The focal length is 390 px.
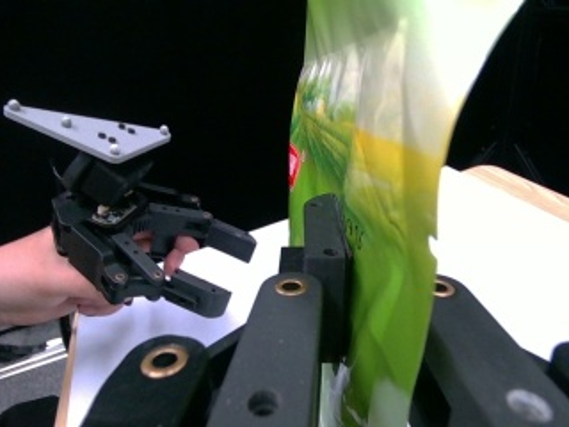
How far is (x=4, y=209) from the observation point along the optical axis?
2.543ft

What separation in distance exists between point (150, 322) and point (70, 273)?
5.08 inches

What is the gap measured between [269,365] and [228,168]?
0.886 meters

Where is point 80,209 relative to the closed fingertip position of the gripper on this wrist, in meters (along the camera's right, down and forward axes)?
(-0.148, -0.011, 0.147)

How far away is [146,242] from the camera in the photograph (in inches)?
11.96

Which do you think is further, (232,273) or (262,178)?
(262,178)

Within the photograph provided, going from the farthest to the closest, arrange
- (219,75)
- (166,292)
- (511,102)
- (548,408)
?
(511,102) > (219,75) > (166,292) > (548,408)

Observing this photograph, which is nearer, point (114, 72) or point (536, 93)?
point (114, 72)

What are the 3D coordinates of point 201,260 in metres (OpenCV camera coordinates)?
(-0.094, 0.054, 0.449)

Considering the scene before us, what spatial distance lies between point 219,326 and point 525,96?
1.302 metres

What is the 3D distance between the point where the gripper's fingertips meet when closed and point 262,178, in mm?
867

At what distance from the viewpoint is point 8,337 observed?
1232mm

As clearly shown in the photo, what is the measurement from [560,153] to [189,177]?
117.7 cm

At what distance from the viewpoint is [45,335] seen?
1230mm

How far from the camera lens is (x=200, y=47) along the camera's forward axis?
78.9 centimetres

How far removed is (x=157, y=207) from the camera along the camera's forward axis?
0.296 metres

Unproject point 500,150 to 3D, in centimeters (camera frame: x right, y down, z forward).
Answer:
(74.7, -21.8, 128.4)

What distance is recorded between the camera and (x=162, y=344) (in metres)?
0.064

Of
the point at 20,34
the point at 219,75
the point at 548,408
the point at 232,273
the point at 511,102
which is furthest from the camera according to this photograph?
the point at 511,102

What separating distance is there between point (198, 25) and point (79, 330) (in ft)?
2.037

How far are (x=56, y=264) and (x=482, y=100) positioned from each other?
135.6 cm

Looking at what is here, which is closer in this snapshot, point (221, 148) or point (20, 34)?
point (20, 34)

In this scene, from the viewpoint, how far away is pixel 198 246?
0.313m

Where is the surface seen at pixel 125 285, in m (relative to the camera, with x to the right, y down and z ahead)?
(-0.094, 0.043, 0.234)

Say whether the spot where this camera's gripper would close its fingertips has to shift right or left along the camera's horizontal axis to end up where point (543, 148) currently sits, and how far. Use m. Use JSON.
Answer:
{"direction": "right", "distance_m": 0.874}

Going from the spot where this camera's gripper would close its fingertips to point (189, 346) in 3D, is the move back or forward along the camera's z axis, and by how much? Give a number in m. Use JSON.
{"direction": "back", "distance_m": 0.048}

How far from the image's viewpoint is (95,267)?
0.794 ft
